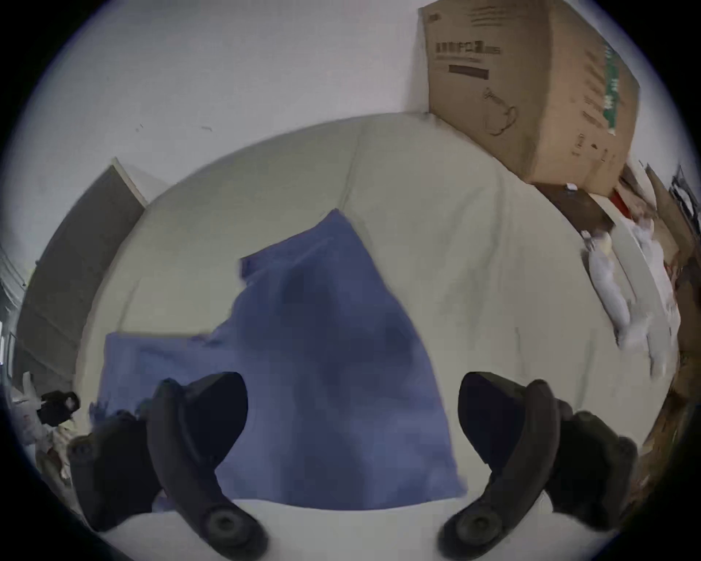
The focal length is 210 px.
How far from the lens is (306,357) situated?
0.196 meters

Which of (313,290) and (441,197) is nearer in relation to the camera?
(313,290)

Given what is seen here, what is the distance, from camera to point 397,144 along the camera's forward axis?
1.482 feet

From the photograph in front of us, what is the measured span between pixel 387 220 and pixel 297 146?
1.570 ft

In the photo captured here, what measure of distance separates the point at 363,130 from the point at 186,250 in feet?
2.015

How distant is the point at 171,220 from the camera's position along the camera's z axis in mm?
456

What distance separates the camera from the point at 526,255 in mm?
221

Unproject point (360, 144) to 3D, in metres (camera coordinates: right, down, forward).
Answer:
(0.027, -0.366, 0.479)

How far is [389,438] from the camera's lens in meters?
0.147

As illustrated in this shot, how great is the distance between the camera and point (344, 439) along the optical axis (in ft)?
0.504

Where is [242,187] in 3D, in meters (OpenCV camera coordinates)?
(-0.270, -0.235, 0.442)

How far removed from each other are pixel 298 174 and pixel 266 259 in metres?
0.256

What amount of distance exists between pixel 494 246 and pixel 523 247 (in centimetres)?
5.4

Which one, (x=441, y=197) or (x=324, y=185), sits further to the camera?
(x=324, y=185)

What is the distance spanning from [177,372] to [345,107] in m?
0.992

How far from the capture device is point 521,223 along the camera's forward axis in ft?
0.833

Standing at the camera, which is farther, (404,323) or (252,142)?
(252,142)

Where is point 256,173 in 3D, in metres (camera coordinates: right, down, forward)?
(-0.255, -0.290, 0.477)

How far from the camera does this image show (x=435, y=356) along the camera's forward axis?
6.96 inches

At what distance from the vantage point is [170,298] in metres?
0.269

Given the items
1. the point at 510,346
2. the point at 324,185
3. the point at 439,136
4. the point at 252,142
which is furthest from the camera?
the point at 252,142

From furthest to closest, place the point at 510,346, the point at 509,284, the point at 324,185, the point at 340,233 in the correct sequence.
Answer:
the point at 324,185 > the point at 340,233 > the point at 509,284 > the point at 510,346

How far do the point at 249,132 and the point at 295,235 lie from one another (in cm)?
79.3
